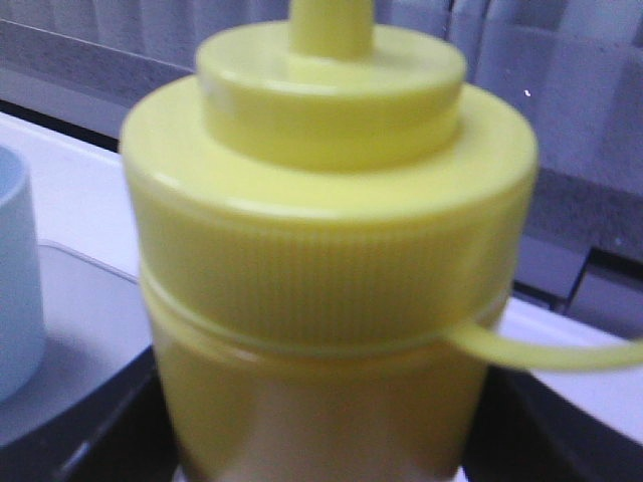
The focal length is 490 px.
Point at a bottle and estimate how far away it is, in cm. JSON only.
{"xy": [332, 250], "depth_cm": 5.6}
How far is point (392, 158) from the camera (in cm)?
6.3
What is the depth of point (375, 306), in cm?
6.0
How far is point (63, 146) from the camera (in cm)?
46.4
